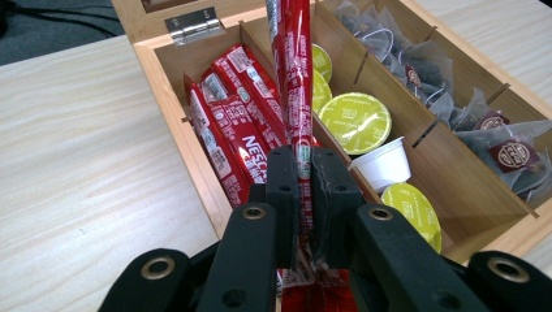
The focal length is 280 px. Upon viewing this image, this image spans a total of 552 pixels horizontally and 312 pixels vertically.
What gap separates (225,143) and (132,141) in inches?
5.07

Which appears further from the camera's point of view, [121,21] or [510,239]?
[121,21]

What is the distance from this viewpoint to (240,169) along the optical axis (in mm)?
153

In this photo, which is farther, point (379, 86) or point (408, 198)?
point (379, 86)

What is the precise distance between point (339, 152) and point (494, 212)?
9.8cm

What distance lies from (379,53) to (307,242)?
0.597 feet

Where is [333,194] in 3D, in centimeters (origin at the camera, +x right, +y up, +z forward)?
(1.6, -1.0, 7.7)

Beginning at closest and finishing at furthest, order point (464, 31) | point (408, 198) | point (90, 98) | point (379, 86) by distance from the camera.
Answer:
point (408, 198) → point (379, 86) → point (90, 98) → point (464, 31)

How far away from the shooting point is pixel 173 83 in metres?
0.218

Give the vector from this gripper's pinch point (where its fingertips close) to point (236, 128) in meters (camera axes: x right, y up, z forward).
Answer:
(-0.033, 0.024, 0.056)

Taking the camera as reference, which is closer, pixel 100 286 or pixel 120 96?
pixel 100 286

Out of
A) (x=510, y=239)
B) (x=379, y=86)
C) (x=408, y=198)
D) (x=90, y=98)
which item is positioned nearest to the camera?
(x=510, y=239)

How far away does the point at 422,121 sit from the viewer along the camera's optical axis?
185 mm

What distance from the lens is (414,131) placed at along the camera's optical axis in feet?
0.635

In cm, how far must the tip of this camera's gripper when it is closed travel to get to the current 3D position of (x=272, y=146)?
6.0

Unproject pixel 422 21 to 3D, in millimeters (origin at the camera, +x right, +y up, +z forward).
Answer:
(117, 108, 225)

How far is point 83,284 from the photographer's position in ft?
0.609

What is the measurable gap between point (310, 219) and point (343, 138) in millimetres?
122

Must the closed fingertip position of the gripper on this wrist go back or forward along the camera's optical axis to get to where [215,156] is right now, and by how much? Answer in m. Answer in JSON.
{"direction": "forward", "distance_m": 0.042}

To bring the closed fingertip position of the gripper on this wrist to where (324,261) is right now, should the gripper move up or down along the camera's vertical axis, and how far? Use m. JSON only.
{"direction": "down", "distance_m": 0.024}

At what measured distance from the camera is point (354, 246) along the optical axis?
76 millimetres

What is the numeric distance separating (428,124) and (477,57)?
0.075 m

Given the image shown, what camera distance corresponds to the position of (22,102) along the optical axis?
0.257 metres

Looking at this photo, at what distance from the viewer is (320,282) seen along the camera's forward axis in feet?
0.274

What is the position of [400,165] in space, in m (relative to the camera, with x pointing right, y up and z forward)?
(0.082, -0.006, 0.186)

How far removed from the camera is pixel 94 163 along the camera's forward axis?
0.752 ft
